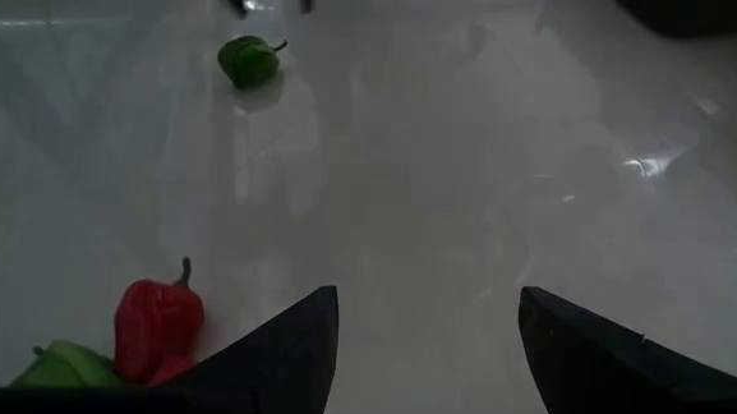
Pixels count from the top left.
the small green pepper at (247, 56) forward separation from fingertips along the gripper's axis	0.174 meters.
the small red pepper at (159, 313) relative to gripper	Left 0.094 meters, down 0.022 meters, forward 0.031 meters.
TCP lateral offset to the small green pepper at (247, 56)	Left 0.099 meters.
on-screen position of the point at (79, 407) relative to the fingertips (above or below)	Below.
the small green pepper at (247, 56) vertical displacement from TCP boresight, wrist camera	Up 0.067 meters.
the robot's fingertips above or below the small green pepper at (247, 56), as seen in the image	Below.
